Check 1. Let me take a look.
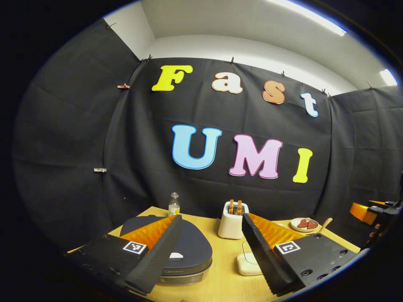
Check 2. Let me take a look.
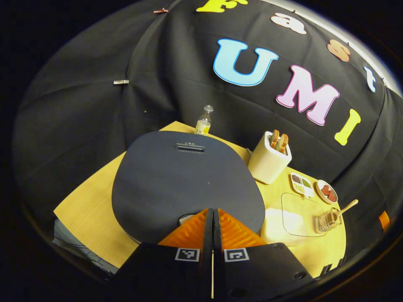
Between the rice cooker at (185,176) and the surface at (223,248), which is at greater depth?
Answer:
rice cooker at (185,176)
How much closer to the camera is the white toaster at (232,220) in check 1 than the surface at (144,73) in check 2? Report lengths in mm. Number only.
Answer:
163
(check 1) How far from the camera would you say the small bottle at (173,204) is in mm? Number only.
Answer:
684
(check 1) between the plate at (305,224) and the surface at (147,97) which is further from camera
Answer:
surface at (147,97)
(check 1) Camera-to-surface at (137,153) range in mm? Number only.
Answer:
890
